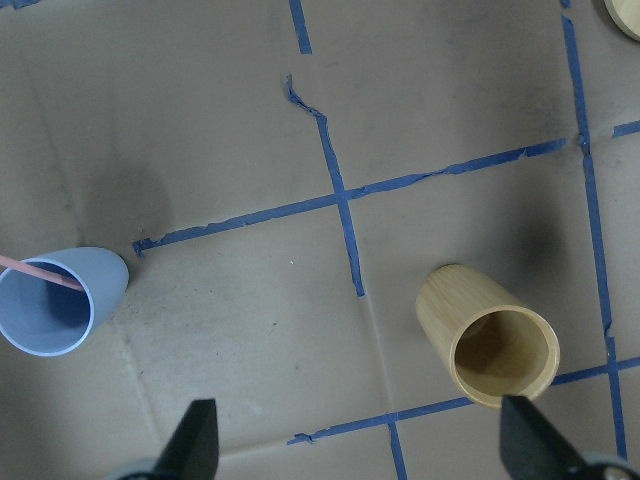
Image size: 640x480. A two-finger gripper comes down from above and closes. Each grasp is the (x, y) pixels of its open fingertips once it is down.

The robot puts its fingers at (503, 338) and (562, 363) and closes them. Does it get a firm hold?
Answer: Yes

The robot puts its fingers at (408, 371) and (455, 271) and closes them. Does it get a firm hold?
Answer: No

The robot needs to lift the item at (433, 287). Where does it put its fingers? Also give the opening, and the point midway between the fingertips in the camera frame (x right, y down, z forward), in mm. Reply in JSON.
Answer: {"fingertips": [[445, 376], [535, 305]], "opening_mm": 90, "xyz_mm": [130, 83, 366]}

